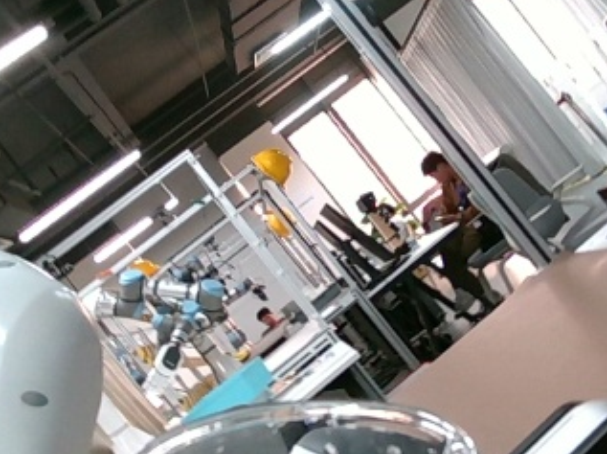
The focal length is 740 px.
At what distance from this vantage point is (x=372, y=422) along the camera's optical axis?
5.40 inches

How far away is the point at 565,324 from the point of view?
971mm

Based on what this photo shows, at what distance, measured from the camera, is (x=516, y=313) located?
47.82 inches

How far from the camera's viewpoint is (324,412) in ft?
0.465

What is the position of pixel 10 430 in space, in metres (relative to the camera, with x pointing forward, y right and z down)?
(0.401, -0.153, 0.107)

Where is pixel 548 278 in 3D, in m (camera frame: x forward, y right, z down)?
(1.264, 0.430, 0.091)

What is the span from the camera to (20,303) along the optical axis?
0.427 m

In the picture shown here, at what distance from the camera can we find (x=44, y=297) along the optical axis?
1.443ft

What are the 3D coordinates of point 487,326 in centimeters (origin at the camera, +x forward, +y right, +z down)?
(127.8, 32.4, 17.6)

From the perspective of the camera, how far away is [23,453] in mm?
401

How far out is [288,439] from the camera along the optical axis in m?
0.136

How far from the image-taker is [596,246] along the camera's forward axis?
122.3 centimetres
